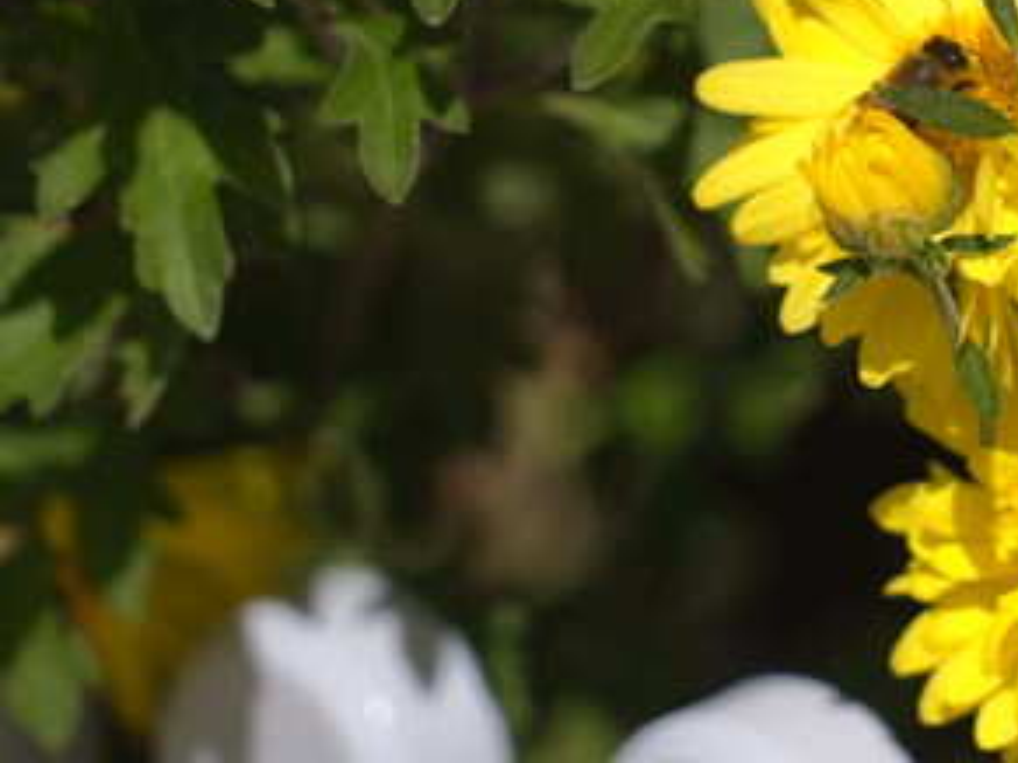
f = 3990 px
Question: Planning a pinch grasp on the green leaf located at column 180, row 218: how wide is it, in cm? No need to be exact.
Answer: 1 centimetre

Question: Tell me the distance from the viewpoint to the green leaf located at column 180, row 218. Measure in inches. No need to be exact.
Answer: 17 inches

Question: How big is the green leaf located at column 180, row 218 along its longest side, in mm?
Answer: 25 millimetres

